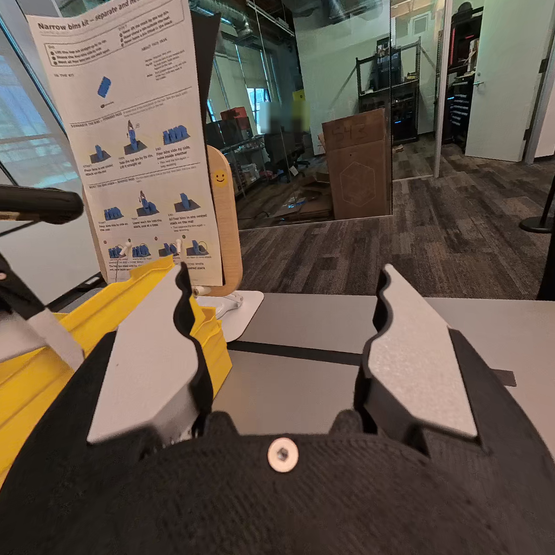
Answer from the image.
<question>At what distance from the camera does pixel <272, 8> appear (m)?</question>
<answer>About 5.019 meters.</answer>
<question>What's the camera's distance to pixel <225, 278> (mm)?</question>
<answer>Somewhere near 419 millimeters.</answer>
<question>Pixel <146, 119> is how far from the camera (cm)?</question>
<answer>The camera is 40.6 centimeters from pixel <146, 119>.</answer>
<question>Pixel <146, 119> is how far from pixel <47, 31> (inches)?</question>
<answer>Around 8.3 inches, point to point.</answer>
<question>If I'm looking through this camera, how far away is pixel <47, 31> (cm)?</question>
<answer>41.7 centimeters.</answer>
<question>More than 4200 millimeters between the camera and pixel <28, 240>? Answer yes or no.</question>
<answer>No.</answer>
